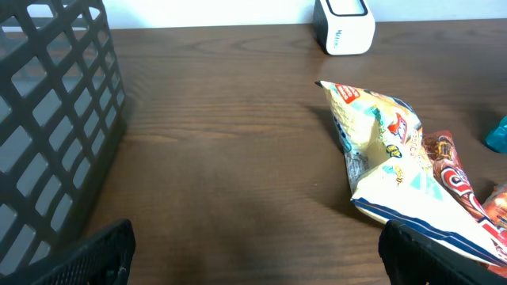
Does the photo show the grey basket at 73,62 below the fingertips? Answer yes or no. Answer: no
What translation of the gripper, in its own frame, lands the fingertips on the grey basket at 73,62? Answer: 13.4 centimeters left, 4.3 centimeters up, 12.4 centimeters forward
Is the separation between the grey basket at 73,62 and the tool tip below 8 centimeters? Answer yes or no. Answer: no
